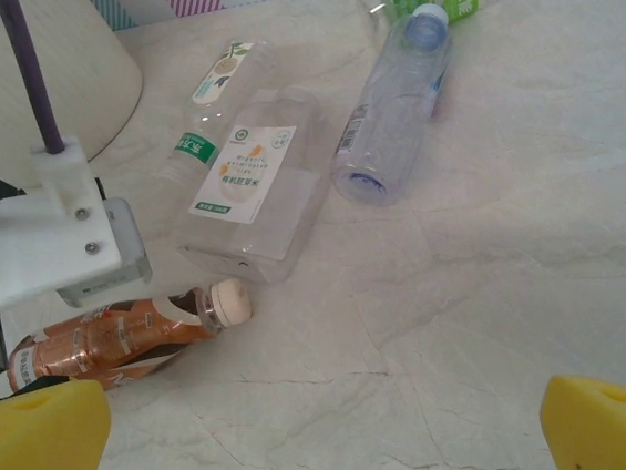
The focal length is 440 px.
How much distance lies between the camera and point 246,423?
27.9 cm

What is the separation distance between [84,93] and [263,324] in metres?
0.339

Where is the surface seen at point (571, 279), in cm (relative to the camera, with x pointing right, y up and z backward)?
(15.1, -2.6, -25.2)

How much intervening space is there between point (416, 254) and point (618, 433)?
22.8 centimetres

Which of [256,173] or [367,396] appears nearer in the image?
[367,396]

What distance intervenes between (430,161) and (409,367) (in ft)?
0.515

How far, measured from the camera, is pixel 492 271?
27.2cm

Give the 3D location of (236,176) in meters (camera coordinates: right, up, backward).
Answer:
(-0.057, 0.043, -0.325)

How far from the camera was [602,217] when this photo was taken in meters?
0.264

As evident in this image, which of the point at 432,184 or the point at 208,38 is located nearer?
the point at 432,184

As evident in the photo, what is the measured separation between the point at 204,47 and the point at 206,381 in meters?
0.422

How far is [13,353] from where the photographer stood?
0.975 ft

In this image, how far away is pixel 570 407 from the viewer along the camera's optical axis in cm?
8.3

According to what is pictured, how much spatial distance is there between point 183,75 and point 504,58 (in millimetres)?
365

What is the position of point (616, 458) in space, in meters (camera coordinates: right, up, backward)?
(0.050, -0.037, -0.071)

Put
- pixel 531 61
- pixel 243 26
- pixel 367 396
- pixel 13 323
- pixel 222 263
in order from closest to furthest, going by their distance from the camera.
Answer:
pixel 367 396
pixel 222 263
pixel 531 61
pixel 13 323
pixel 243 26

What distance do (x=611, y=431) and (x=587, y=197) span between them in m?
0.243

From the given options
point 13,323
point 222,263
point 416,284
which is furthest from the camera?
point 13,323

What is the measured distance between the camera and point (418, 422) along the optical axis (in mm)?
243

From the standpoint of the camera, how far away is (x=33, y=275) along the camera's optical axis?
184 millimetres

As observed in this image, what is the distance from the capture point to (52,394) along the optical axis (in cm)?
8.3

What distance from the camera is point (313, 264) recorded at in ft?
1.061

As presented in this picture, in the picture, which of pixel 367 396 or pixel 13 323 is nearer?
pixel 367 396
